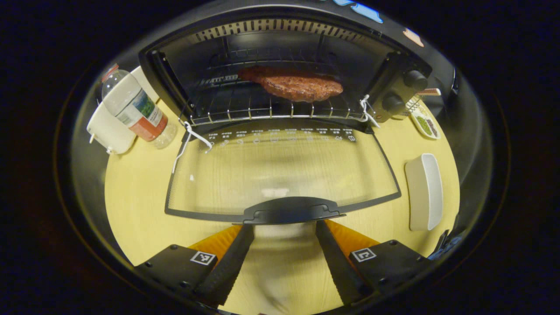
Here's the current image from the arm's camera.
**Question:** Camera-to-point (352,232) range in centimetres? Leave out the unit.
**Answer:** 10.0

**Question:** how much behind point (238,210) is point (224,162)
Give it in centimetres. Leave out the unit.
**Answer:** 2.6

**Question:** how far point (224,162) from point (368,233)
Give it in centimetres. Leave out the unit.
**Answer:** 23.6

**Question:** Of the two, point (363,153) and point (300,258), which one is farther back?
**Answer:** point (363,153)

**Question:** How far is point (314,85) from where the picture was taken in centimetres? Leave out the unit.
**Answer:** 13.9

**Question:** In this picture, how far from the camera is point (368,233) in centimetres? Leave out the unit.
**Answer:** 14.3

